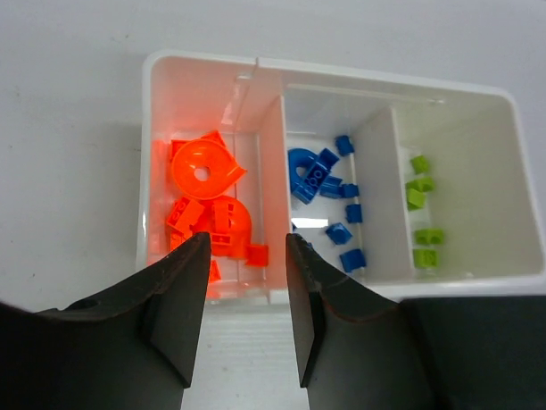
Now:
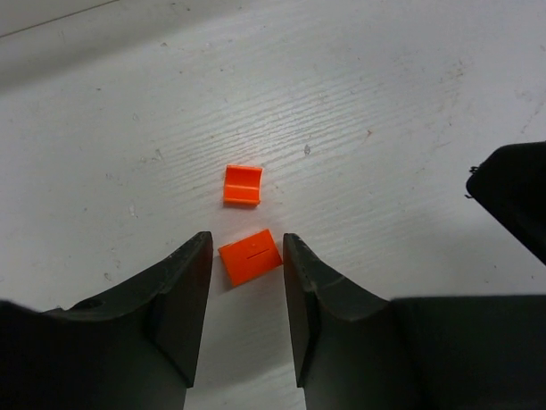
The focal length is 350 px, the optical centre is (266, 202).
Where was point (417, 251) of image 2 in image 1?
out of view
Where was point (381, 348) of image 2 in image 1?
on the gripper
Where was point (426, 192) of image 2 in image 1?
out of view
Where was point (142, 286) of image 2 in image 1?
on the gripper
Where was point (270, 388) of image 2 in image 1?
out of view
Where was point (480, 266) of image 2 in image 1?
out of view
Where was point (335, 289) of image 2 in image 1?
on the gripper
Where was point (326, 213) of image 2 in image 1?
out of view
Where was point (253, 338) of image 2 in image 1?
out of view
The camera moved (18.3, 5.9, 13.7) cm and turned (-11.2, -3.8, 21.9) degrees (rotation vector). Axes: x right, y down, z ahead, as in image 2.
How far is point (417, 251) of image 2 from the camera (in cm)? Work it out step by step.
Same point in image 1: out of view, so can't triangulate
Depth by eye ≈ 16.8 cm
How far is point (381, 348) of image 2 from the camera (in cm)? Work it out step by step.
Same point in image 1: it moves with the camera, so can't triangulate
Depth by eye ≈ 4.2 cm
